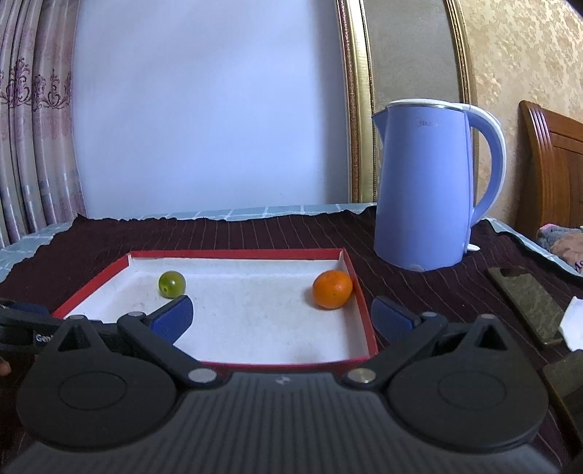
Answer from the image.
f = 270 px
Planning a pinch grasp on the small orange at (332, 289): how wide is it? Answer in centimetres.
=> 4.2 cm
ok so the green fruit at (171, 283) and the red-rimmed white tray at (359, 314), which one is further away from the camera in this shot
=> the green fruit
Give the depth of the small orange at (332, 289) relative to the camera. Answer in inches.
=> 10.3 in
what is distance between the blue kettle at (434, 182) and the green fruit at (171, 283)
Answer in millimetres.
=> 346 mm
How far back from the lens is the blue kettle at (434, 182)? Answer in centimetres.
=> 30.3 cm
